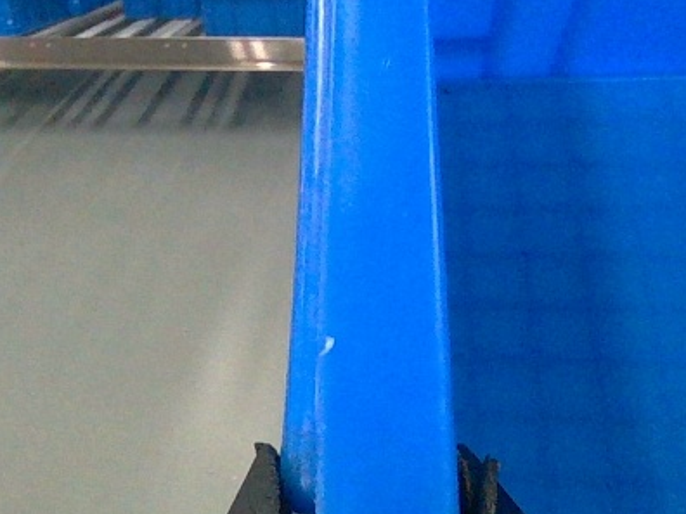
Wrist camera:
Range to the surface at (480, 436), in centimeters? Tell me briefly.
The surface at (480, 436) sits 23.3 cm from the camera.

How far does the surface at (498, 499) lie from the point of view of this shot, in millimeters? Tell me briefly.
The surface at (498, 499) sits 79 mm from the camera.

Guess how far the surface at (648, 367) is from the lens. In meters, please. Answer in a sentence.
Looking through the camera, the surface at (648, 367) is about 0.248 m away.

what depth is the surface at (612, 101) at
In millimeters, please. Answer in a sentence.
Seen from the camera, the surface at (612, 101) lies at a depth of 297 mm.

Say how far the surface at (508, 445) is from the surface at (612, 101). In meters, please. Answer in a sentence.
The vector from the surface at (508, 445) to the surface at (612, 101) has a length of 0.153 m.

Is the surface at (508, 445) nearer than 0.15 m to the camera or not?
No

